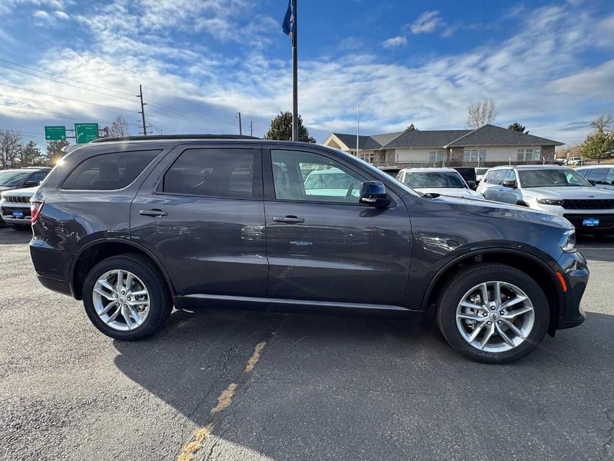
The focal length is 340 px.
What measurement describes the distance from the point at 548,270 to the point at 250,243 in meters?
2.50

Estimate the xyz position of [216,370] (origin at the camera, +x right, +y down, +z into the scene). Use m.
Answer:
(-0.76, 1.16, 2.82)

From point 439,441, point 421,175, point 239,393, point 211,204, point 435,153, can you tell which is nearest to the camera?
point 439,441

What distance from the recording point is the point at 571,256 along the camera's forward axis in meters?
2.80

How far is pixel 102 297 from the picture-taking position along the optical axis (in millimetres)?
3361

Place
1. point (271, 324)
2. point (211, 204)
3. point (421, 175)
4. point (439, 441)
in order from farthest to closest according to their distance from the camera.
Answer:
point (421, 175), point (271, 324), point (211, 204), point (439, 441)

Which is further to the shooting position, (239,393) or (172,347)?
(172,347)

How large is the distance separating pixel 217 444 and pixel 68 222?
256cm

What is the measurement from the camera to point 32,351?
3.14 metres

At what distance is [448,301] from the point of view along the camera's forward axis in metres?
2.86

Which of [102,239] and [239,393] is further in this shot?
[102,239]

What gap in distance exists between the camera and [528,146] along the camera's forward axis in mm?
40281

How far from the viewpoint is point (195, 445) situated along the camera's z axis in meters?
2.04

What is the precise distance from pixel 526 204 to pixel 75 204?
8591 mm

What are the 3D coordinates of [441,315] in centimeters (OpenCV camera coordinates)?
(115, 73, 290)

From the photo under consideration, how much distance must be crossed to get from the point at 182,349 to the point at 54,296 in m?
2.61

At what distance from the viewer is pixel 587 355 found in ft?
9.80

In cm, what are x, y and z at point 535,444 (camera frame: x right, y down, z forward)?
(137, 128, 204)

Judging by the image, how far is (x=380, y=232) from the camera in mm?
2854

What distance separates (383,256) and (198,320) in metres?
2.21

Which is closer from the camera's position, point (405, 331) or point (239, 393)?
point (239, 393)

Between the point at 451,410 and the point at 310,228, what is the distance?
1682 millimetres

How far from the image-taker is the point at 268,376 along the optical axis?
2.72 m
